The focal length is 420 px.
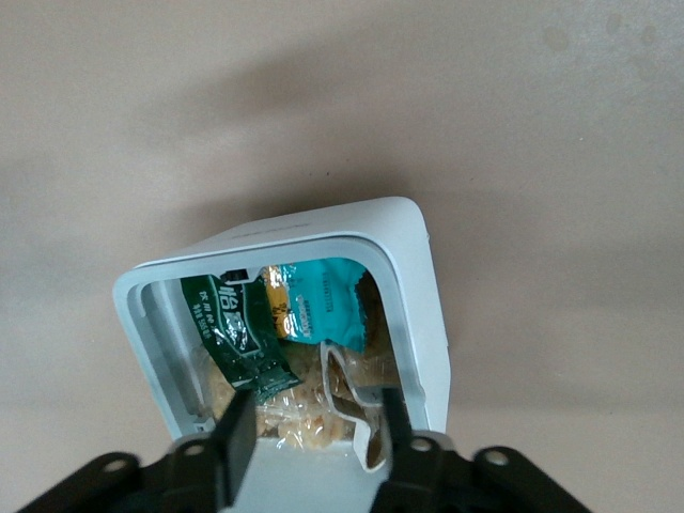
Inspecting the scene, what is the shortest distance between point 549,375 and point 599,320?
0.05 metres

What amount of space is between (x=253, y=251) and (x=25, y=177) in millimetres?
321

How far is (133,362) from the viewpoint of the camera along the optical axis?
15.90 inches

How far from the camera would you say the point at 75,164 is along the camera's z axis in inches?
13.64

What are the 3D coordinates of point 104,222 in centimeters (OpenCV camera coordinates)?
(-20.9, -3.1, 35.7)

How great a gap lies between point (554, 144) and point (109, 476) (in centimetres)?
25.2

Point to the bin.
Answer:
(416, 289)

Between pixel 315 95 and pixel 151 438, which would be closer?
pixel 315 95

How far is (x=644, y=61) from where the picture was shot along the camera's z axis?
0.21 metres

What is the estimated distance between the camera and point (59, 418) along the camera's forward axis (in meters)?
0.47

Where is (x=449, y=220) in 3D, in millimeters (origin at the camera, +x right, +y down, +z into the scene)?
(68, -24, 267)

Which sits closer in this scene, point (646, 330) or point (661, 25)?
point (661, 25)

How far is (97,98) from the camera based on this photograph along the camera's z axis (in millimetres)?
319

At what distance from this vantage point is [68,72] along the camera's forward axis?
319 mm

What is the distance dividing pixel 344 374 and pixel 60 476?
20.45 inches

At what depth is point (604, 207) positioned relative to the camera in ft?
0.78

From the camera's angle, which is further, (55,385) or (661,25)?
(55,385)

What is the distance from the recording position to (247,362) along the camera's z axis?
225mm
